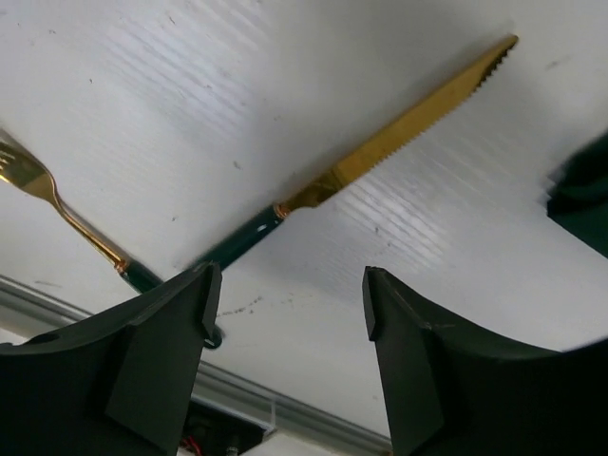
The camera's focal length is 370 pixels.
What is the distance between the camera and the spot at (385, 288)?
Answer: Roughly 122 millimeters.
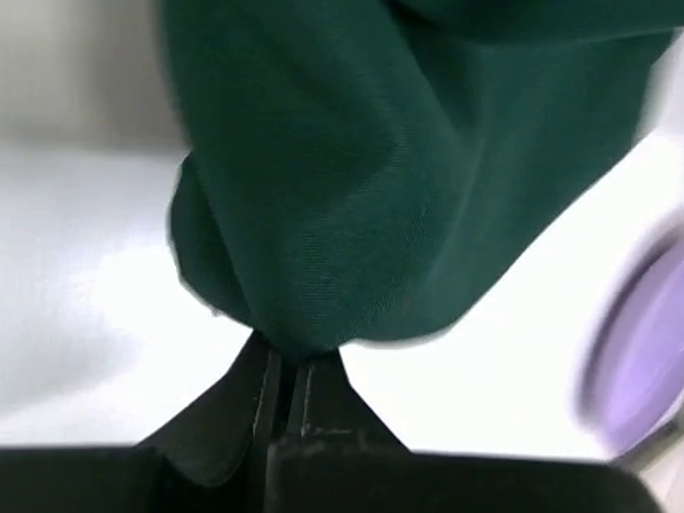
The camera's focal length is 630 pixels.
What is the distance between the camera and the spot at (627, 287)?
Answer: Roughly 494 millimeters.
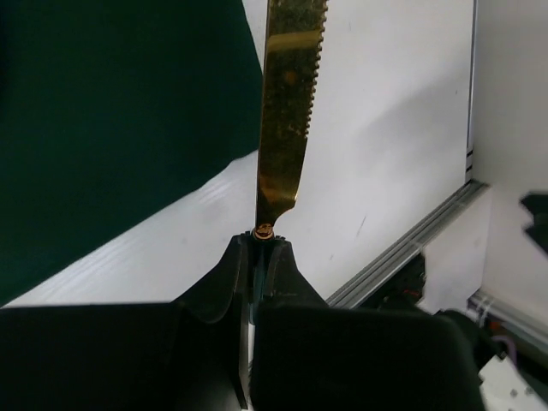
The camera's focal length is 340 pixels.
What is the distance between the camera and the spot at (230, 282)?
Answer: Roughly 94 millimeters.
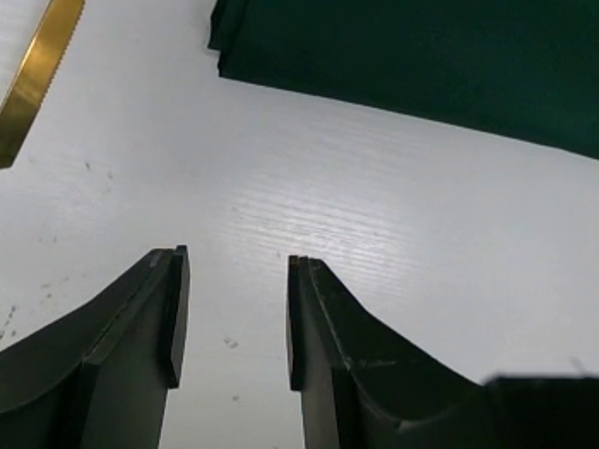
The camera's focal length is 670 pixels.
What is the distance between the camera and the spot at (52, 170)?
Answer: Roughly 303 millimeters.
